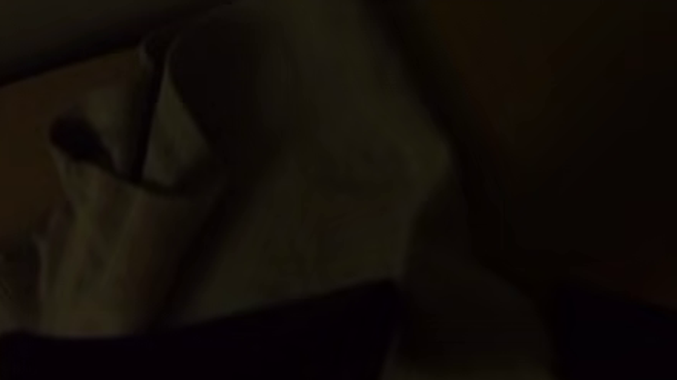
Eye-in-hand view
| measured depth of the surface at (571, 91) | 0.119 metres |
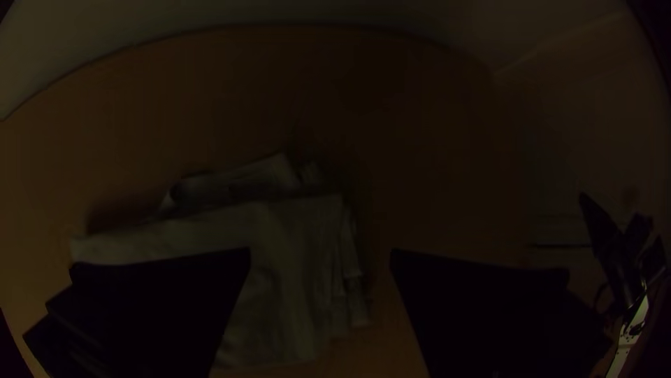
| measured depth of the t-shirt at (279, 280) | 0.253 metres |
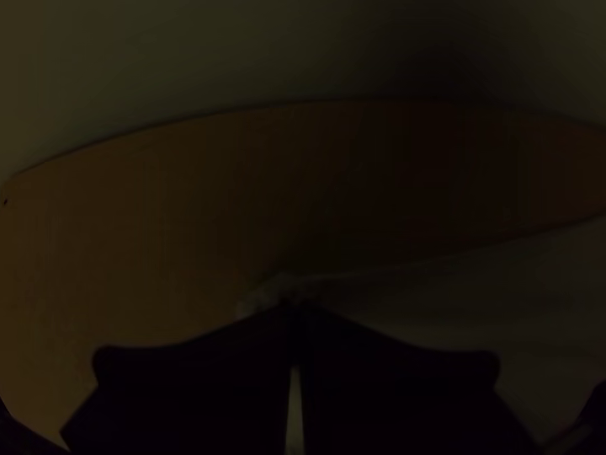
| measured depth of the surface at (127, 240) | 0.140 metres |
